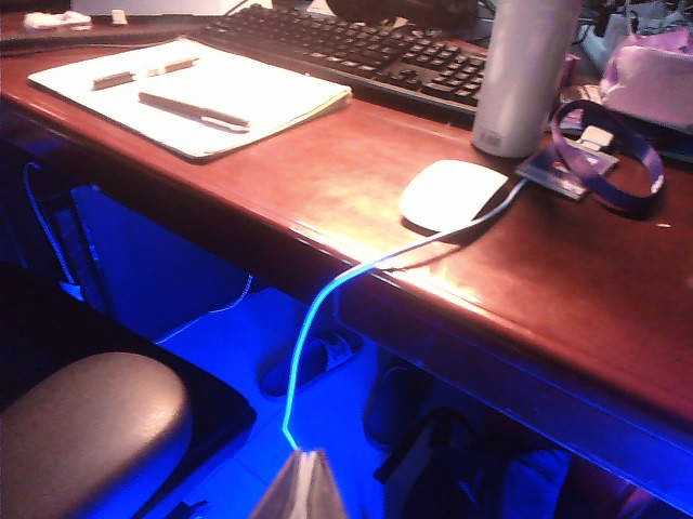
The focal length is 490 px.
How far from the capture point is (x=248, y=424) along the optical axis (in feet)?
1.745

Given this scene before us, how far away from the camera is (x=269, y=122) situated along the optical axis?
0.481 m

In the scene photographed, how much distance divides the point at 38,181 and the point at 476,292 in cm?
94.5

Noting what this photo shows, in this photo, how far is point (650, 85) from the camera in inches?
18.52

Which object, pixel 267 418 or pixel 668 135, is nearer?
pixel 668 135

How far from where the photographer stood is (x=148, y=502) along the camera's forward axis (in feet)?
1.413

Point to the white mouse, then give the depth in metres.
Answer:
(449, 194), 0.380 metres

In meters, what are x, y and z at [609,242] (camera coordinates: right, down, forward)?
(0.183, -0.013, 0.357)

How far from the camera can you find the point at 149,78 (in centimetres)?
56.0

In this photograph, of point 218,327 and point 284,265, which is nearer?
point 284,265

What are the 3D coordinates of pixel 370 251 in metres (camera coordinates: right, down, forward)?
(0.010, -0.006, 0.335)

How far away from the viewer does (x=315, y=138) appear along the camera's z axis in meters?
0.476

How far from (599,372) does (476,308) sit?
2.84 inches

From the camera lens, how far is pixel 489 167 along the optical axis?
17.59 inches

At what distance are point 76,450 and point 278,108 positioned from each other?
36.3 centimetres

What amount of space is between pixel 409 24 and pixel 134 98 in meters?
0.429

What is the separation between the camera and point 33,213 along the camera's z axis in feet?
3.252
